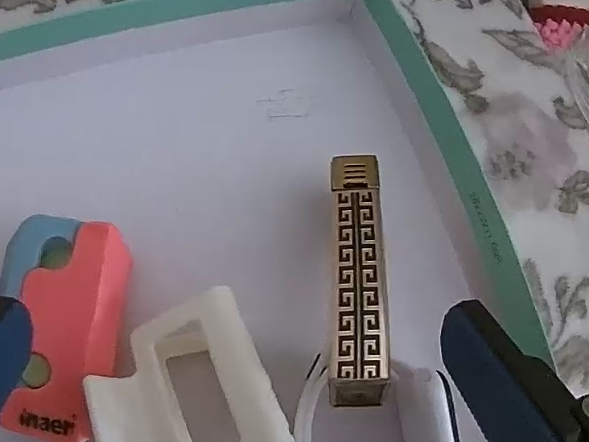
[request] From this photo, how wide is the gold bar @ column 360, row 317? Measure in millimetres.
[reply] 14mm.
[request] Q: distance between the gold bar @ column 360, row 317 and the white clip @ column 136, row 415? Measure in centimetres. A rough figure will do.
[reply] 7cm.
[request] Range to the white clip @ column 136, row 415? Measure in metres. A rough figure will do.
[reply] 0.12m.
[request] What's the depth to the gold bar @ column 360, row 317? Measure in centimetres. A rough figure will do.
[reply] 12cm.
